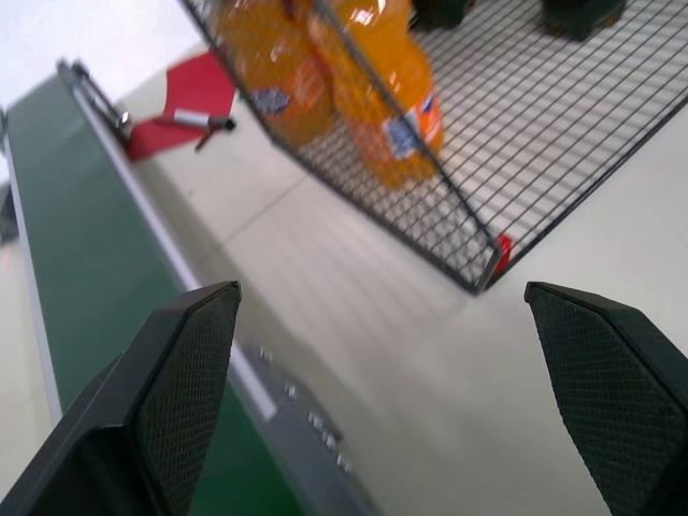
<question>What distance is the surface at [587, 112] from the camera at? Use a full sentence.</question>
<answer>The estimated depth of the surface at [587, 112] from the camera is 28.7 centimeters.</answer>
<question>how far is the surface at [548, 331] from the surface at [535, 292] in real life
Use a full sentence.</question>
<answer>The straight-line distance between the surface at [535, 292] and the surface at [548, 331] is 1.1 centimeters.</answer>
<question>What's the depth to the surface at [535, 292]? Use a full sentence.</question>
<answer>From where the picture was taken, the surface at [535, 292] is about 10.5 centimeters away.</answer>
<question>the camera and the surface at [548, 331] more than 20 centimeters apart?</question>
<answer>No</answer>
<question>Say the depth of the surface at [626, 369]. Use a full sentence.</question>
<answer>From where the picture was taken, the surface at [626, 369] is about 6.9 centimeters away.</answer>
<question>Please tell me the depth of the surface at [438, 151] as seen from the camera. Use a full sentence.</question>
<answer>The range from the camera to the surface at [438, 151] is 29.3 centimeters.</answer>
